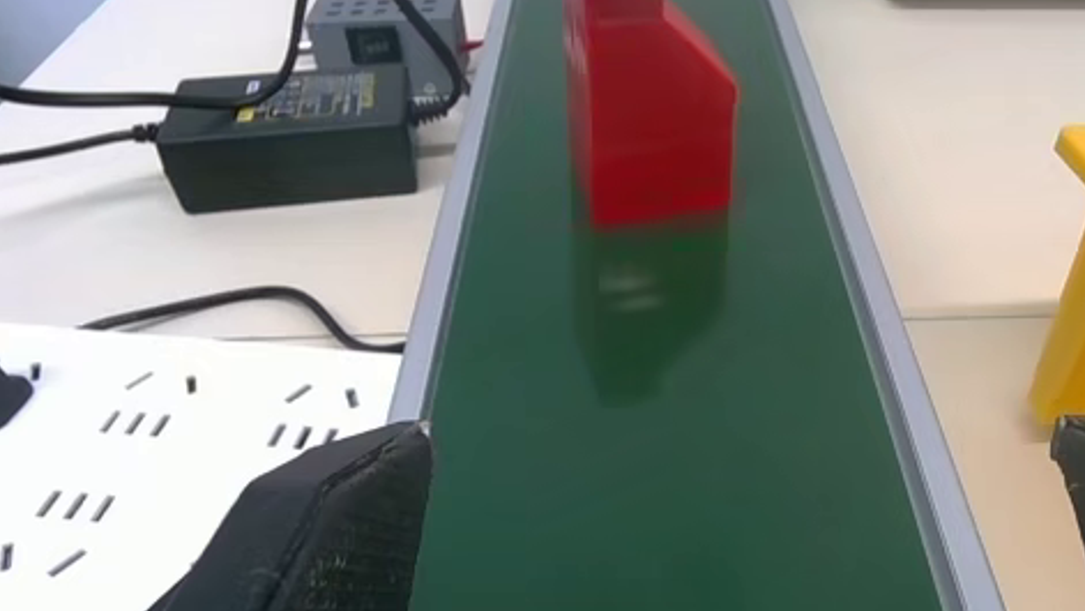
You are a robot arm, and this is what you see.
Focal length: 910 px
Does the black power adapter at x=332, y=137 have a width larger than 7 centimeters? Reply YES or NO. NO
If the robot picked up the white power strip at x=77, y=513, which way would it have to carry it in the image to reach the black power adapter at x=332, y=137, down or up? up
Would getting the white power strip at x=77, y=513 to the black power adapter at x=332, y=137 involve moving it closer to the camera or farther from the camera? farther
